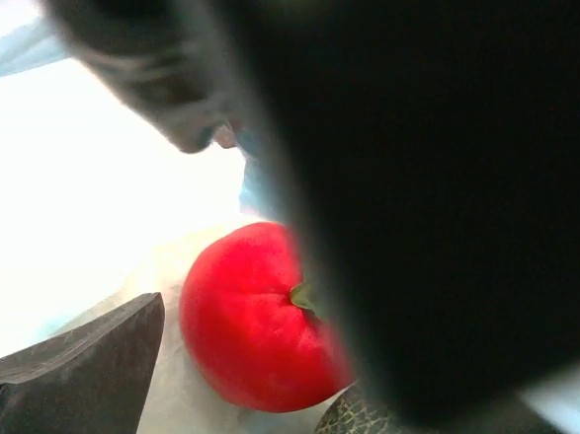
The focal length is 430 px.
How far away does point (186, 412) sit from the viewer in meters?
0.180

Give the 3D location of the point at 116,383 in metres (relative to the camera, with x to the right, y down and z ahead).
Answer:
(-0.042, 0.041, 0.103)

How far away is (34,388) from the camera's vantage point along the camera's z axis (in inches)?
2.78

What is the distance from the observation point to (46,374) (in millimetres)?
75

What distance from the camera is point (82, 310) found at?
18.0 cm

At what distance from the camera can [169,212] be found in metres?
0.216

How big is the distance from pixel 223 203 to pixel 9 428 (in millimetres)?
165

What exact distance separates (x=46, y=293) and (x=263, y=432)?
11.1 cm

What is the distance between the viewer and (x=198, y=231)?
0.217 meters

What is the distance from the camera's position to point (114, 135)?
0.220 meters

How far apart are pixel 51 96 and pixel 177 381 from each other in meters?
0.151

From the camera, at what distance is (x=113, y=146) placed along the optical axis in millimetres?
218

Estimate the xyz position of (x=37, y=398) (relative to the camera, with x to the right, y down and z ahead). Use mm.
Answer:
(-43, 31, 72)

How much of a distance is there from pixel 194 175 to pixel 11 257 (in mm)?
92

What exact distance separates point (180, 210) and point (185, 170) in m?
0.024

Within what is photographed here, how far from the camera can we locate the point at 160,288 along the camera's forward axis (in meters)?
0.198

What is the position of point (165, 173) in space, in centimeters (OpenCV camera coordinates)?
(-6.5, -2.3, 22.5)
